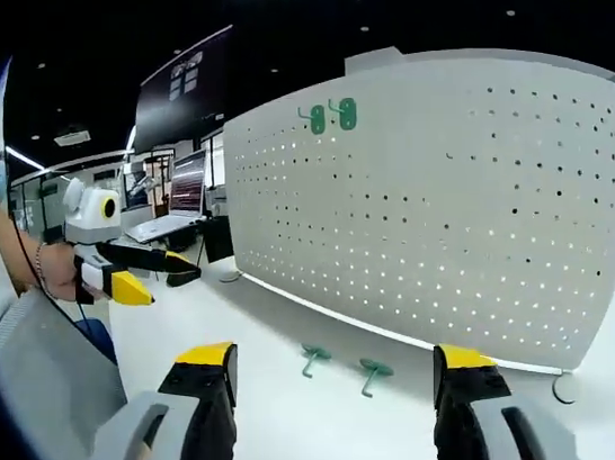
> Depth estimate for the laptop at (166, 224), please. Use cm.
76.6 cm
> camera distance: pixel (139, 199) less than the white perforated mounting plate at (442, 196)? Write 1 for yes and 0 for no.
0
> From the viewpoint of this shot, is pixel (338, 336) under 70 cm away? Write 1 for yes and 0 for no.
1
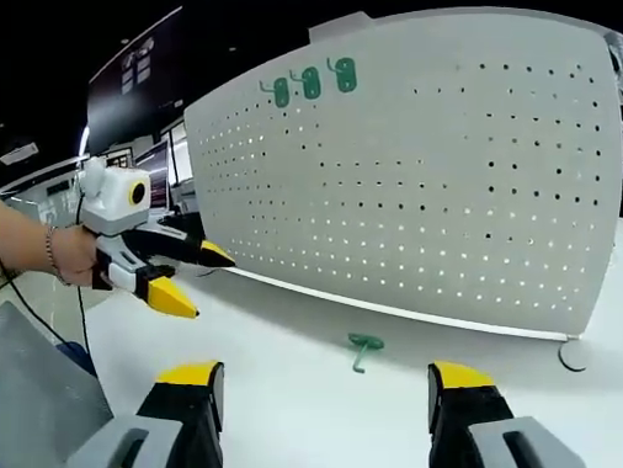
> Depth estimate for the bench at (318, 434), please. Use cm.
18.2 cm
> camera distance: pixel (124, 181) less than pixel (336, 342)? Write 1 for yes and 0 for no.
1
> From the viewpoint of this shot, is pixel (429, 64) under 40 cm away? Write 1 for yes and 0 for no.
1
